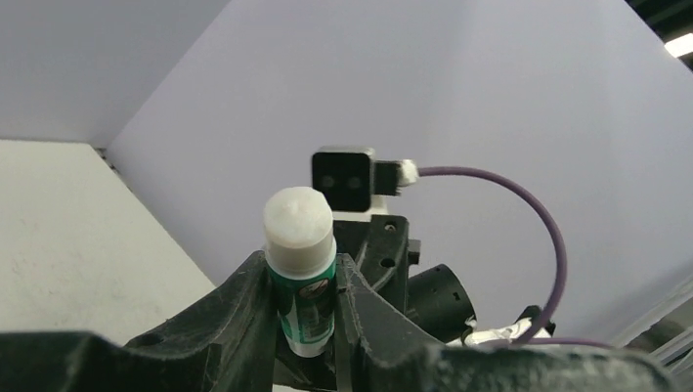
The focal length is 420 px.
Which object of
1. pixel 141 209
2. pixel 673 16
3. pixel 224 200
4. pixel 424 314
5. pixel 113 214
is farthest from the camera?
pixel 673 16

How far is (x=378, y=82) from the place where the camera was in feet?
2.786

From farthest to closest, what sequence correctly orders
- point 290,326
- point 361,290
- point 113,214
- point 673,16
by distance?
1. point 673,16
2. point 113,214
3. point 290,326
4. point 361,290

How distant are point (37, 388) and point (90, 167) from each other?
2.978 feet

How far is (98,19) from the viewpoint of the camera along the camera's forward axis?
629 millimetres

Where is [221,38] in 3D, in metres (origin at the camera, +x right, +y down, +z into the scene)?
(-0.259, -0.324, 0.868)

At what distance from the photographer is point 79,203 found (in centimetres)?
69.8

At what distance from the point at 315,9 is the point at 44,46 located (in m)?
0.479

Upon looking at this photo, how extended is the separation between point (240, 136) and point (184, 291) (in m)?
0.335

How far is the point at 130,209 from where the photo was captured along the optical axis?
80.1 cm

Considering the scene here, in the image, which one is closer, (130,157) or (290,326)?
(290,326)

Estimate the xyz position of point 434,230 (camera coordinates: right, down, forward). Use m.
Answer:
(0.177, 0.070, 0.870)

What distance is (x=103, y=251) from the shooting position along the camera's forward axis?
660 millimetres

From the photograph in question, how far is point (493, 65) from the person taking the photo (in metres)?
0.834

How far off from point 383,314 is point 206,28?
91.1cm

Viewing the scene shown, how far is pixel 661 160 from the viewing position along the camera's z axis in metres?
0.828

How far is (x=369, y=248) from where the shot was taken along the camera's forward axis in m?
0.235

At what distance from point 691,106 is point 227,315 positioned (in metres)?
0.995

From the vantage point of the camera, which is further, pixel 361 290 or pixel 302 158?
pixel 302 158

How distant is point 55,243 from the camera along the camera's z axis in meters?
0.591

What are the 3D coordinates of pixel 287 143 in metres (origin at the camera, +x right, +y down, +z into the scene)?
(-0.122, -0.108, 0.870)

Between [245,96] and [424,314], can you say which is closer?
[424,314]

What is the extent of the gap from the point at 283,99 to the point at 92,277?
0.484 metres
